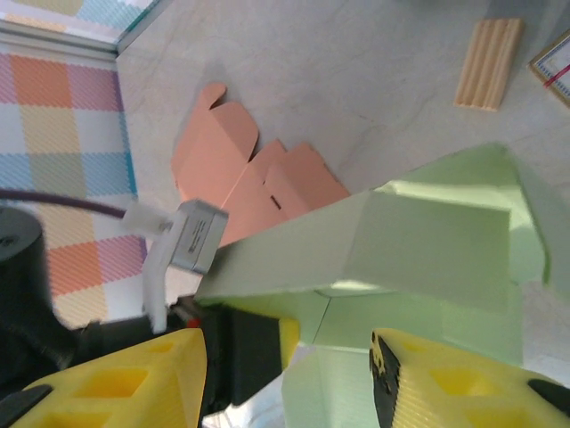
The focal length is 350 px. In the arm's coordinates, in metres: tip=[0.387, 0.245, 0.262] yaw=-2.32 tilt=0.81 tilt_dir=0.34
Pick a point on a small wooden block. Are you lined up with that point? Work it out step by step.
Small wooden block: pixel (495, 37)
Going straight down, the gripper lands at: (499, 230)
Offset right in the image ≈ -0.006 m
Offset up in the image ≈ 0.138 m
Image right, in the arm's axes = (cos(yaw), sin(yaw)) = (cos(-2.32), sin(-2.32)) = (-0.681, -0.732)
Image up, in the arm's axes = (-sin(yaw), cos(yaw)) = (0.732, -0.681)
Move = offset right × image right + offset up × image up = -0.006 × (-0.681, -0.732) + 0.138 × (0.732, -0.681) = (0.105, -0.090) m
Goal = tip + move = (0.387, 0.245) + (0.105, -0.090) = (0.492, 0.155) m
Distance to move = √(0.105² + (-0.090)²) = 0.138 m
Lined up (within 0.02 m)? 0.138 ≥ 0.02, so no
